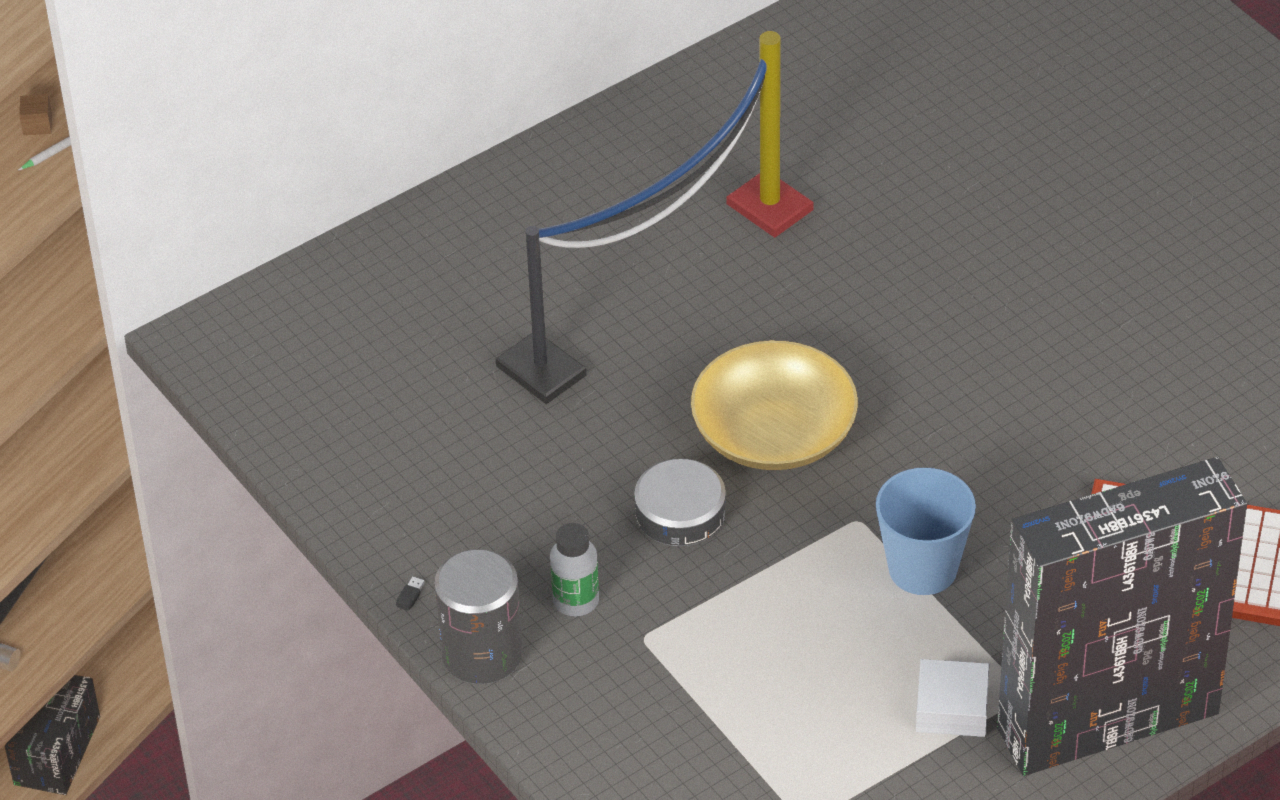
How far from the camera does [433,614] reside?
11.950ft

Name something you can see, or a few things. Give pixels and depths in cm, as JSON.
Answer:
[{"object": "box", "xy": [1119, 614], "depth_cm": 337.6}, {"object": "bottle", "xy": [574, 571], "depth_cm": 359.0}]

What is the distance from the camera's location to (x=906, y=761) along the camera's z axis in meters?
3.515

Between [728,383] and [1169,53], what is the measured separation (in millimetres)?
665

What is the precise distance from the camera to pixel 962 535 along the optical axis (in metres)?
3.582

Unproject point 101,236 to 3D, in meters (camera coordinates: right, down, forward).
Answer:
(-0.515, -0.156, 3.785)

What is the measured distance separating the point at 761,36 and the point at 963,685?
0.691m

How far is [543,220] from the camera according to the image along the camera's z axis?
156.83 inches

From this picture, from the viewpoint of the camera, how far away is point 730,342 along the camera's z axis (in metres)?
3.864

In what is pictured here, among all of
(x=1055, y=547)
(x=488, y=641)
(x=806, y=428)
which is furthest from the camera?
(x=806, y=428)

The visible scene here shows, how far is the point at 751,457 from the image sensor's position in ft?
12.320

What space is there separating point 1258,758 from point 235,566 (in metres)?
1.261

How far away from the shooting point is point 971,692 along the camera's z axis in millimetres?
3527

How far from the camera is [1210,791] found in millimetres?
4625

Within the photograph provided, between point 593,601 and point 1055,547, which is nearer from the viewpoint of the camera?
point 1055,547

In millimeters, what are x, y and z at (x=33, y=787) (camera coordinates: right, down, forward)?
(-712, 455, 4646)

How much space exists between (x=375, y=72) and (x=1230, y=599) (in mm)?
1023

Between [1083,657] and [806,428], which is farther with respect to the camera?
[806,428]
